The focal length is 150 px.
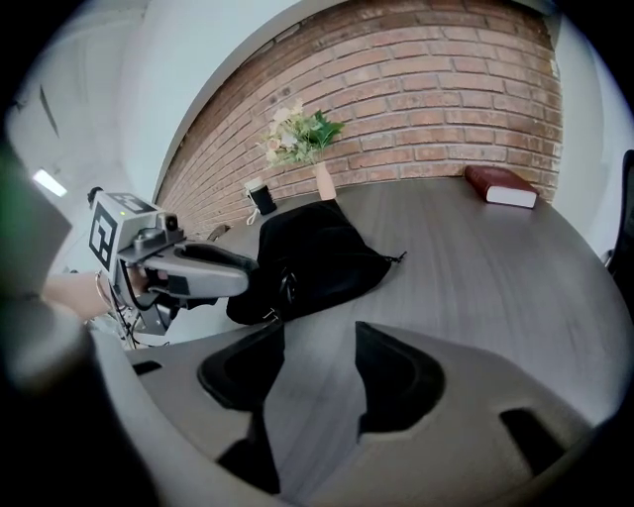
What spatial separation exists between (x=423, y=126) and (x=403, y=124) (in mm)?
66

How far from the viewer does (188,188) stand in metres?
1.125

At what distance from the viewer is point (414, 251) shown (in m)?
0.215

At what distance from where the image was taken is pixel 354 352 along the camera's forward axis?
136 mm

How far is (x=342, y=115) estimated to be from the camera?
42.4 centimetres

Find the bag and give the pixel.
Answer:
(317, 257)

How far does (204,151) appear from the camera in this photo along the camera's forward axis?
763mm

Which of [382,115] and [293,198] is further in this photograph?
[293,198]

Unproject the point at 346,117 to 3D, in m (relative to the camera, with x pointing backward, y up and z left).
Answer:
(-0.425, 0.466, -0.102)

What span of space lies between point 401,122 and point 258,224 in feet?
2.089

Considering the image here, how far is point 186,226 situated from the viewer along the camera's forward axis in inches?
68.30

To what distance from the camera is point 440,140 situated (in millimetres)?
341

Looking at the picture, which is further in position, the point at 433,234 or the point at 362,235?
the point at 362,235

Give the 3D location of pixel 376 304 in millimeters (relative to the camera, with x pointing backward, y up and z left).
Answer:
(-171, -70, -74)

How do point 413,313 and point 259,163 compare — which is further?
point 259,163

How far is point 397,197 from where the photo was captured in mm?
379

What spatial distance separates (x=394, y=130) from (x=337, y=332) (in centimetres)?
59.6

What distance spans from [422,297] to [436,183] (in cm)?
43.3
